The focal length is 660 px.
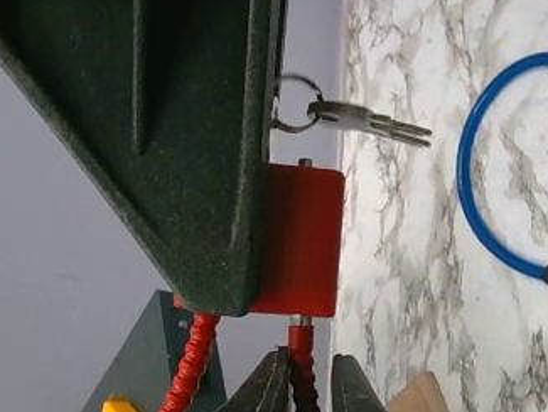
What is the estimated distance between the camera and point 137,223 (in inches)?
5.12

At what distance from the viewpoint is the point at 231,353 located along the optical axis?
797mm

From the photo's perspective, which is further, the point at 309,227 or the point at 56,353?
the point at 56,353

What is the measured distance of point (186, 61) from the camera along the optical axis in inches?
5.24

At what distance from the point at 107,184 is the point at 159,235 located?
0.046 ft

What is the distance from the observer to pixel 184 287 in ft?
0.418

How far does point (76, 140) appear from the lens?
0.432 feet

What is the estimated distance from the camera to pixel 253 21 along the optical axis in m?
0.128

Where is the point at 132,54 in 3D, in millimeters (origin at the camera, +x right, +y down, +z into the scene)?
(-27, -28, 134)

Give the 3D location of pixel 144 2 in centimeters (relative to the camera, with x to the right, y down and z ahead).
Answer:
(-2.3, -3.7, 12.8)

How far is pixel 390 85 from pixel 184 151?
2.379 ft

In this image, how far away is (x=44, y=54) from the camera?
0.135 m

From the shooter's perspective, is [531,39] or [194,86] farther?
[531,39]

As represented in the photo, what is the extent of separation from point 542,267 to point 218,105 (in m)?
0.497

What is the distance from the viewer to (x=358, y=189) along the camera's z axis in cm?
84.7

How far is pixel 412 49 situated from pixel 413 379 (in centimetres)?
38.6

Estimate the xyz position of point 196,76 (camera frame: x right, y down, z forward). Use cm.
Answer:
(-1.5, -2.4, 13.3)

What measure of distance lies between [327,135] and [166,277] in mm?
803

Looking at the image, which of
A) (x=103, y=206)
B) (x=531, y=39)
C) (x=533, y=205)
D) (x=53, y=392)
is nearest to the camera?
(x=533, y=205)

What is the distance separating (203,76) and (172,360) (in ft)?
1.205

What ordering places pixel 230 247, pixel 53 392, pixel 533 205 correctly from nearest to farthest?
pixel 230 247 → pixel 533 205 → pixel 53 392

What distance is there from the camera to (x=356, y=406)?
0.341ft

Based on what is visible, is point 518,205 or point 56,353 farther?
point 56,353
